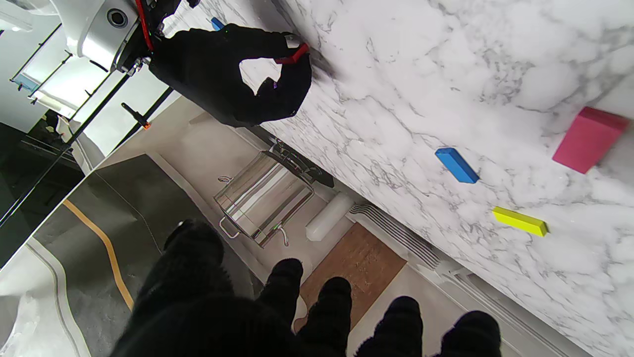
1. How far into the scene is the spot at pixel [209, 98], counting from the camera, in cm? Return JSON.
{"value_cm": 24.8}
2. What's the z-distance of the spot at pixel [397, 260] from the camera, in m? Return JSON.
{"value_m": 0.666}
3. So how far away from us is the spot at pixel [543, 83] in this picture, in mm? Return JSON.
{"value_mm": 137}
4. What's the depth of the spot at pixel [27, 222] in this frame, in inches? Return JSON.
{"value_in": 141.6}
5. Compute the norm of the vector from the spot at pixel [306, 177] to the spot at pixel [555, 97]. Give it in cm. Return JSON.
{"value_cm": 72.3}
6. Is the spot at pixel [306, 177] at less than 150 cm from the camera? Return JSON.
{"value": true}
